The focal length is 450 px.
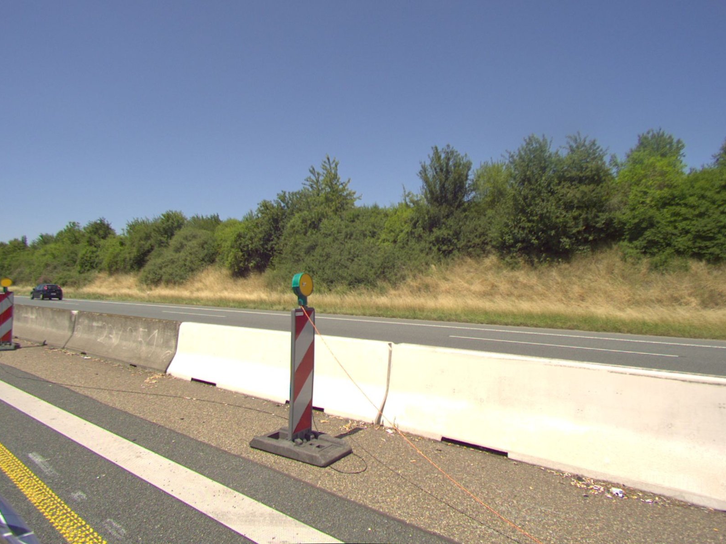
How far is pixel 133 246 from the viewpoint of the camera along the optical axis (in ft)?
189

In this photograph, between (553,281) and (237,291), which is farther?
(237,291)

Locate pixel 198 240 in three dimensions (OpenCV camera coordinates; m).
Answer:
(-18.04, -3.43, 48.98)

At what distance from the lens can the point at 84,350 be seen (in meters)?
8.63

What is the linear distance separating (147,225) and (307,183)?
3336 centimetres

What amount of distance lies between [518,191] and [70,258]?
67.5 meters

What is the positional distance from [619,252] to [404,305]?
12.1 m

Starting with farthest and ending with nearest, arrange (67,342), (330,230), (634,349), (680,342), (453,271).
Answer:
1. (330,230)
2. (453,271)
3. (680,342)
4. (634,349)
5. (67,342)

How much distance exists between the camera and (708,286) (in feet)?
69.0

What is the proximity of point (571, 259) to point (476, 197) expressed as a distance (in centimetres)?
954

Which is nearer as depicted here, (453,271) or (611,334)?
(611,334)

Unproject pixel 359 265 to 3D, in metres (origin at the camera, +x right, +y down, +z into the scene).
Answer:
(-0.29, -0.41, 32.20)

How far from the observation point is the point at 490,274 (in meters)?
28.0

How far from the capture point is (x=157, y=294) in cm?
4033

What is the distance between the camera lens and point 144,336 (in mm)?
7625

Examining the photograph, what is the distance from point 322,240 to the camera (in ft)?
119

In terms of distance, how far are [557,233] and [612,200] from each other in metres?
3.41

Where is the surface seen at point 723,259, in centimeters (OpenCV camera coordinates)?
(1714, -60, 2220)

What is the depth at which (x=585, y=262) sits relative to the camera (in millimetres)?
25723

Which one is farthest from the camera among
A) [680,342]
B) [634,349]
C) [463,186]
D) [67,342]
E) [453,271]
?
[463,186]

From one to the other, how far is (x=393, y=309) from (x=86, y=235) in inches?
2356

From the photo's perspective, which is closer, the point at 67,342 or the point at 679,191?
the point at 67,342

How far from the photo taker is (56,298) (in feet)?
126
